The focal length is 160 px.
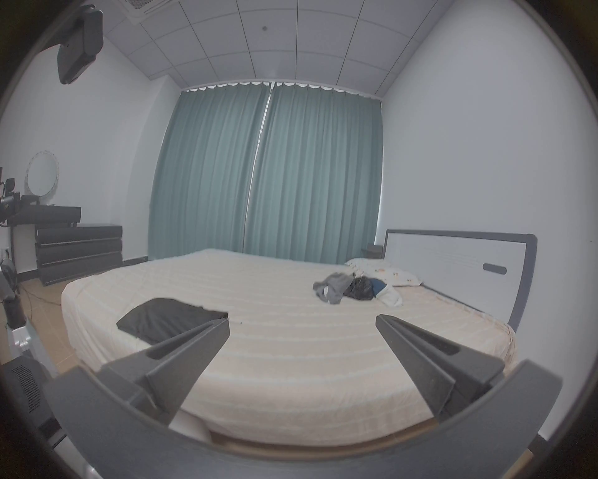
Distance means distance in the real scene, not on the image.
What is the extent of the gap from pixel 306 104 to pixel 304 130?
45.8cm

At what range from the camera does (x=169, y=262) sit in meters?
0.927

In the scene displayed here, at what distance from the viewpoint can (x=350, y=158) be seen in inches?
75.63

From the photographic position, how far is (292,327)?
0.511 meters

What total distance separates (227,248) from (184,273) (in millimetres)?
1180

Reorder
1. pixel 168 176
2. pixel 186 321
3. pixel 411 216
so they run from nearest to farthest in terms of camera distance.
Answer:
1. pixel 186 321
2. pixel 411 216
3. pixel 168 176

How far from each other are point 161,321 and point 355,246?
2023 mm

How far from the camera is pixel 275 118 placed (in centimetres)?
185.0

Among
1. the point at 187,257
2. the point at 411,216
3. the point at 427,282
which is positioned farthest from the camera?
the point at 411,216

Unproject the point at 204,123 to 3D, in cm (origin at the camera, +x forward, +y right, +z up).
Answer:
(183.8, -137.3, 168.8)

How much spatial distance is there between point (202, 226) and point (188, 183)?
652mm

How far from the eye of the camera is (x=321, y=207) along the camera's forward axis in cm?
195.9

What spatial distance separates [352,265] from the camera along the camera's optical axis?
1.587 metres

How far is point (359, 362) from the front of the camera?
1.174ft

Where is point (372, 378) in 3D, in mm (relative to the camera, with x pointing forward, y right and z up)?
(300, 182, -340)

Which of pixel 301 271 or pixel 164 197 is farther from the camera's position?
pixel 164 197

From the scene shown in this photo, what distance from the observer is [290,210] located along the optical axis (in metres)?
1.952

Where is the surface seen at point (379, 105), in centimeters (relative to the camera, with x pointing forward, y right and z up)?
(186.3, 122.2, 203.9)

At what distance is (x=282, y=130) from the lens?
1872mm

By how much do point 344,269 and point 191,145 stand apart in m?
2.585

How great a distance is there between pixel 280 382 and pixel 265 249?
174.4cm

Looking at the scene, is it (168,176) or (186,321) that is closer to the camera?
(186,321)

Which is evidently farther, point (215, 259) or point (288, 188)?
point (288, 188)
